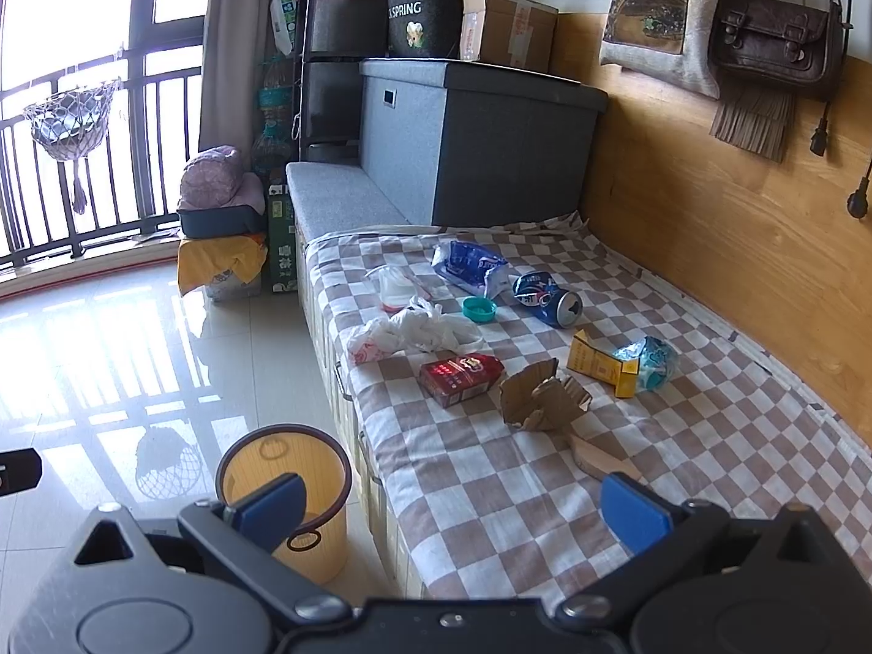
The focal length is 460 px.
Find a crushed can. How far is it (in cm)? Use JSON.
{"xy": [555, 305], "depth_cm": 63.6}
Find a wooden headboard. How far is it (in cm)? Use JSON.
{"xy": [759, 238], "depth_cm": 59.4}
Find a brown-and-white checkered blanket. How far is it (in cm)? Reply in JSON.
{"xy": [496, 512], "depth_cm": 39.2}
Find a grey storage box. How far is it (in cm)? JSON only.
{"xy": [463, 144], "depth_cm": 77.6}
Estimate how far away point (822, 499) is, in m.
0.420
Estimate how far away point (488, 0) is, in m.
0.794
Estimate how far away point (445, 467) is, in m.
0.426
